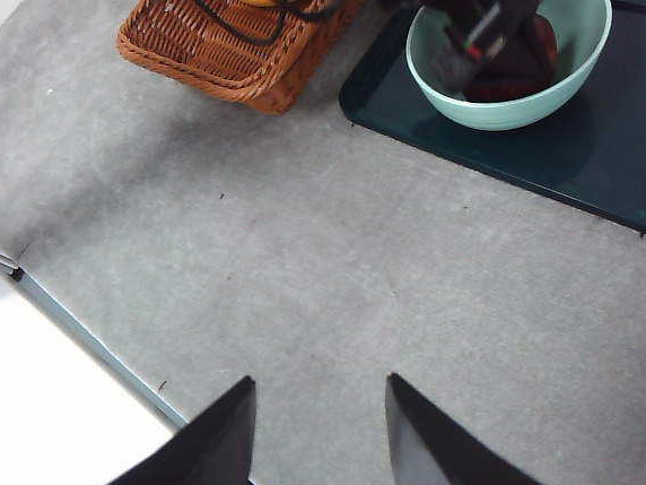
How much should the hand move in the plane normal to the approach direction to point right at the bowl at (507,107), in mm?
Right by 109 mm / up by 52 mm
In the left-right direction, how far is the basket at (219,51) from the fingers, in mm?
Left by 93 mm
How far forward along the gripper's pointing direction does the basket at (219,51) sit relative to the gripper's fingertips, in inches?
~16.6 in
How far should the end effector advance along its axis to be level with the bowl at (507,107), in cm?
~20.7 cm
